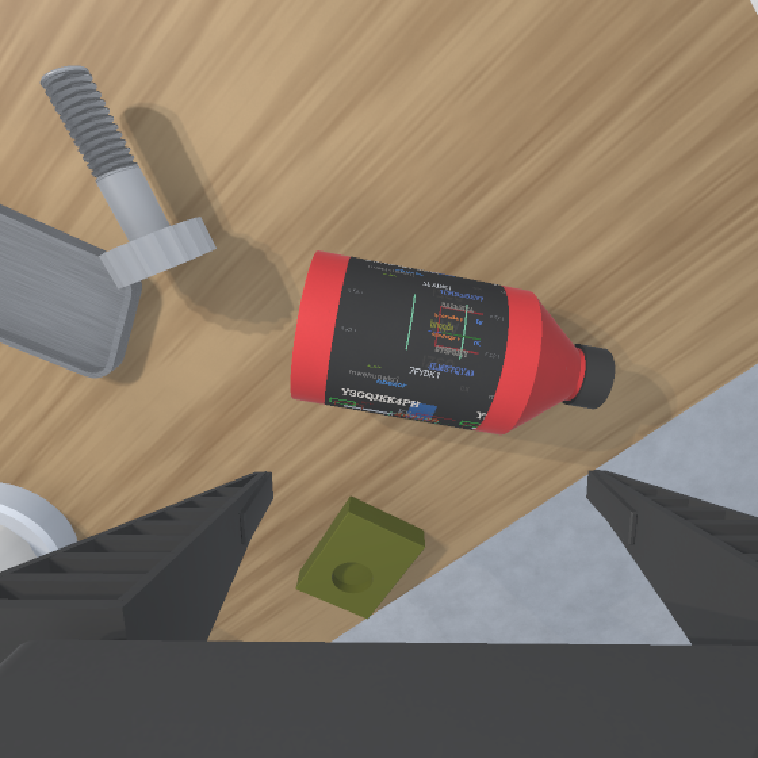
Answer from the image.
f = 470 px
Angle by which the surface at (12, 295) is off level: 0 deg
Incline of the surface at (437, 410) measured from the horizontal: 30 deg
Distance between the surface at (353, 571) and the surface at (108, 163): 26.9 centimeters
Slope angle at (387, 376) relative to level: 6 deg
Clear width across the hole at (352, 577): 2.8 centimeters
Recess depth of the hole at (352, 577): 0.7 centimeters
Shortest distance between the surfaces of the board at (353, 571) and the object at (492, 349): 8.7 centimeters
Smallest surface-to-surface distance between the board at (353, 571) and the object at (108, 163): 16.8 centimeters
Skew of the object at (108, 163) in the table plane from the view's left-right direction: 70 deg
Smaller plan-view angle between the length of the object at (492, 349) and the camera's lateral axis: 10 deg
